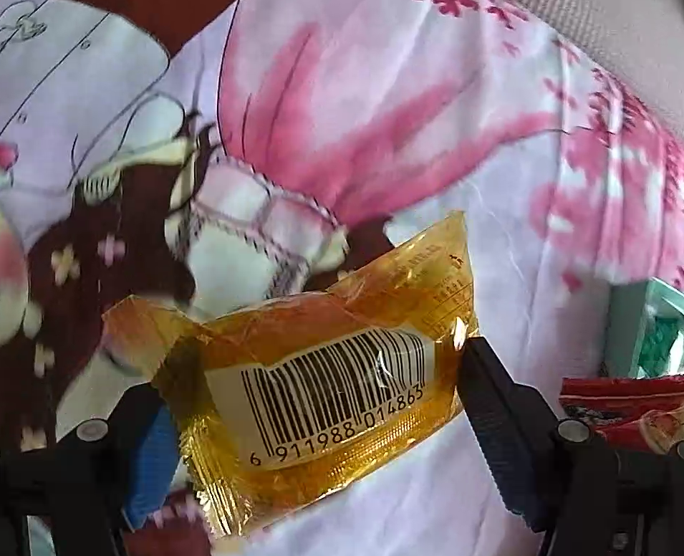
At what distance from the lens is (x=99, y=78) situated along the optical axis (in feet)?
0.50

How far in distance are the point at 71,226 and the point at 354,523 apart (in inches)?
6.85

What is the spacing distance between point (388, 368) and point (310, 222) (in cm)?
9.6

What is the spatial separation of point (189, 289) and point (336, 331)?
0.09 m

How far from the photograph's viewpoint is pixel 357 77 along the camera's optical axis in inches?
7.79

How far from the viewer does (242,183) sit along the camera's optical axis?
17.6 centimetres

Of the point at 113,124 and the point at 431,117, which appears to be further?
the point at 431,117

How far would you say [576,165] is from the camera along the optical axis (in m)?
0.24

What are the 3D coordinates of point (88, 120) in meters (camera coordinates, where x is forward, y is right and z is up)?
(0.151, -0.105, 0.063)

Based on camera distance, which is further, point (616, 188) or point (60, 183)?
point (616, 188)

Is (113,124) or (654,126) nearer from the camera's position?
(113,124)

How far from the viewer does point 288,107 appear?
18.5 centimetres

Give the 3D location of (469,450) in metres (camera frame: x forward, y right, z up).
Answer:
(0.196, 0.062, -0.085)

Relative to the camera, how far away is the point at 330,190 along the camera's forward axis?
0.19 metres

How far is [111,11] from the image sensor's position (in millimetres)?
155

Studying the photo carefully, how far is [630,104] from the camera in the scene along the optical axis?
10.97 inches

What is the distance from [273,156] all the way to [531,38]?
20.5 centimetres

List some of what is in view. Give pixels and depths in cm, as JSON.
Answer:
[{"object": "yellow snack packet", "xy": [330, 382], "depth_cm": 9.8}]
